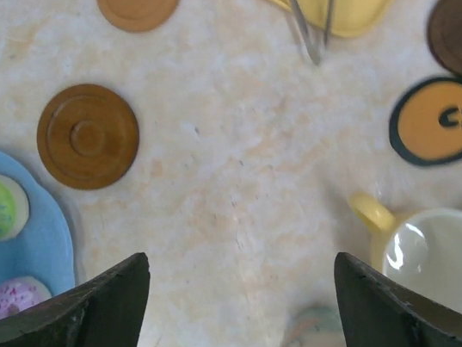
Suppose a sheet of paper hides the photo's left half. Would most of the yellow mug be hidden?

no

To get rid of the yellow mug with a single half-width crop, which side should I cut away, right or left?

right

